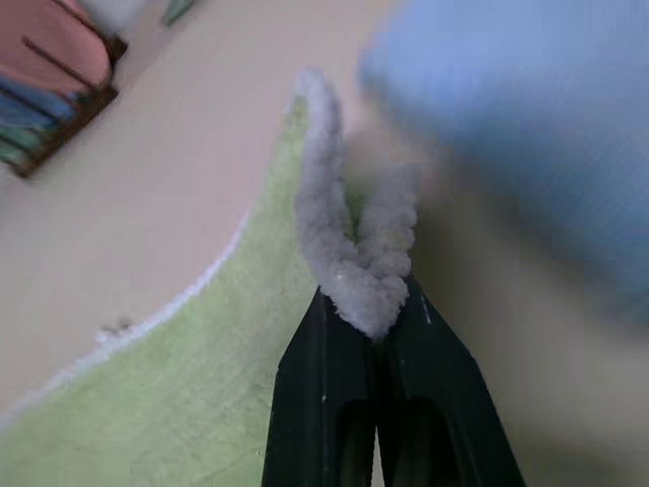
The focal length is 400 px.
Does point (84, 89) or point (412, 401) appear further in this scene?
point (84, 89)

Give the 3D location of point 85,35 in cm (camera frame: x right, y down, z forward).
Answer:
(-29.8, -26.6, 50.4)

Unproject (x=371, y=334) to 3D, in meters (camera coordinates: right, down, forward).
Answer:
(0.009, 0.015, 0.065)

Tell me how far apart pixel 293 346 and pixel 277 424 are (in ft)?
0.04

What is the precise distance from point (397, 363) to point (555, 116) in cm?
8.8

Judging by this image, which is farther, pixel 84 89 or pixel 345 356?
pixel 84 89

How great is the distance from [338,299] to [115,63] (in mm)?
579

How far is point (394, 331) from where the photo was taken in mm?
65

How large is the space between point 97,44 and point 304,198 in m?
0.57

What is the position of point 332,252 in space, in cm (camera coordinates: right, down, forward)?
(0.2, 0.2, 7.4)

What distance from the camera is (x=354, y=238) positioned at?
8.1 centimetres

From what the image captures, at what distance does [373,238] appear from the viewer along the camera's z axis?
0.08 m

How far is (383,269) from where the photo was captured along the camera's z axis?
0.07 meters

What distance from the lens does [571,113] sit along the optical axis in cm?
10.6

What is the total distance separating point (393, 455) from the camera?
6.4cm

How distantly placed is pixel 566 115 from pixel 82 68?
0.54 metres

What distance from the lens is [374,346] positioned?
66 millimetres

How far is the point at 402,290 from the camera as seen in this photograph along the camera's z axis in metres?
0.07

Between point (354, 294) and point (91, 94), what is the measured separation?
529mm

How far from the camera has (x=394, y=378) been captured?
61 mm
